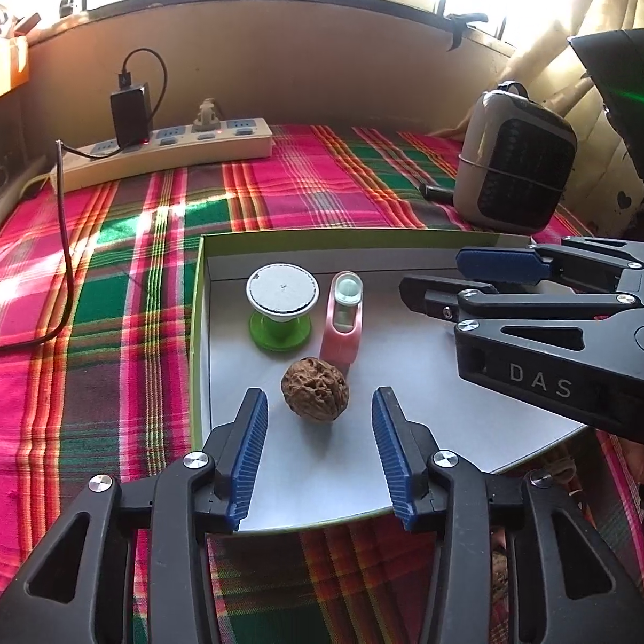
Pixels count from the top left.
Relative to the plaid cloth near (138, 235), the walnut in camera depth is closer.
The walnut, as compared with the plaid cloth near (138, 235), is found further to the right in the image.
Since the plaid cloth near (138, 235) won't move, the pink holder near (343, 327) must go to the left in the image to meet it.
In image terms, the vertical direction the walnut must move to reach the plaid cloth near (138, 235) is up.
